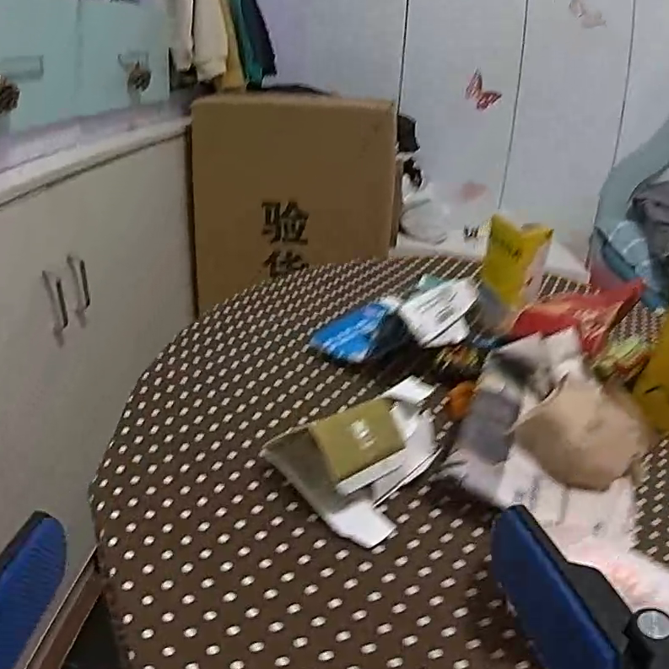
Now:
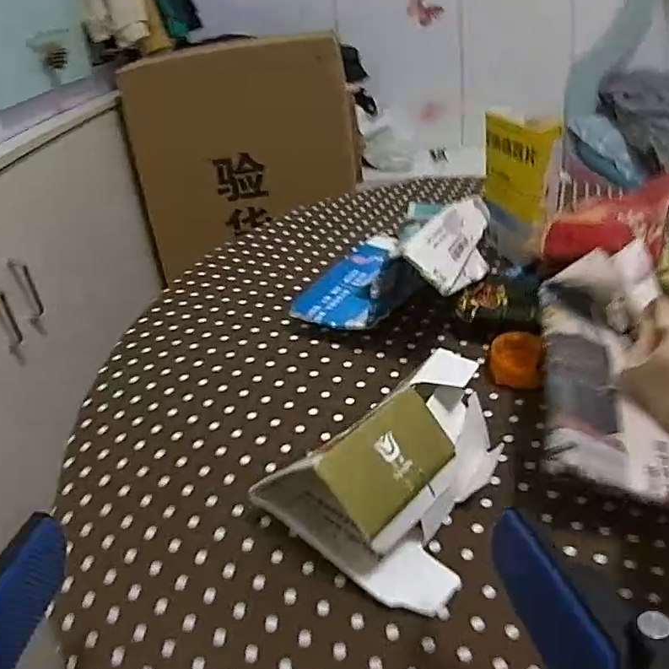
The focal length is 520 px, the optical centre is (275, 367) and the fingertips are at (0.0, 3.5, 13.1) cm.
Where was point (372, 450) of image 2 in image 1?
[348, 427]
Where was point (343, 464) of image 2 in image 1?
[327, 429]
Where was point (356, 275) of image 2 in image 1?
[365, 323]
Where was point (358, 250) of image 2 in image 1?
[372, 305]
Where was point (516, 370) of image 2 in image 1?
[463, 409]
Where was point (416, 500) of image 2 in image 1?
[372, 468]
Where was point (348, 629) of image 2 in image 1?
[314, 547]
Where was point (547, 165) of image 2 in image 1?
[530, 263]
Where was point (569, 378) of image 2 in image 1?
[479, 419]
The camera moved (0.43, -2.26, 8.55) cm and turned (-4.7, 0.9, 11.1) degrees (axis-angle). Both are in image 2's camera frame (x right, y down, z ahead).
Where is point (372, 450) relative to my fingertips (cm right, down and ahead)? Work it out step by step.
Same point in image 1: (348, 427)
Lens distortion: small
Without the rotation = (348, 427) rotated by (4.7, -0.9, -11.1) degrees = (345, 370)
Parallax in y = 370 − 450 = -80 px
Pixels from centre = 370 − 367 = 3 px
Depth = (focal length × move down − pixels from centre × move ahead) / parallax = (520 × (-2.26) − 3 × 8.55) / (-80) = (-1175.2 − 25.65) / (-80) = -1200.85 / (-80) = 15.0 cm
Right of the camera = (x − centre x) × depth / focal length = (372 − 275) × 15.0 / 520 = 2.8 cm
Down from the camera = (y − centre y) × depth / focal length = (450 − 367) × 15.0 / 520 = 2.4 cm
From the fingertips = (right, down, depth) − fingertips = (2.8, 2.4, 15.0) − (0.0, 3.5, 13.1) = (2.8, -1.1, 1.9) cm
Would the fingertips close on that exact spot? no
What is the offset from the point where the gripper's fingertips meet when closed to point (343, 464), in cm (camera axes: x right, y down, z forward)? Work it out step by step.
Same point in image 1: (327, 429)
Lens distortion: small
Without the rotation = (327, 429) rotated by (4.7, -0.9, -11.1) degrees = (325, 376)
Parallax in y = 376 − 464 = -88 px
Pixels from centre = 376 − 367 = 9 px
Depth = (focal length × move down − pixels from centre × move ahead) / parallax = (520 × (-2.26) − 9 × 8.55) / (-88) = (-1175.2 − 76.95) / (-88) = -1252.15 / (-88) = 14.2 cm
Right of the camera = (x − centre x) × depth / focal length = (343 − 275) × 14.2 / 520 = 1.9 cm
Down from the camera = (y − centre y) × depth / focal length = (464 − 367) × 14.2 / 520 = 2.6 cm
From the fingertips = (right, down, depth) − fingertips = (1.9, 2.6, 14.2) − (0.0, 3.5, 13.1) = (1.9, -0.9, 1.1) cm
Would the fingertips close on that exact spot? maybe
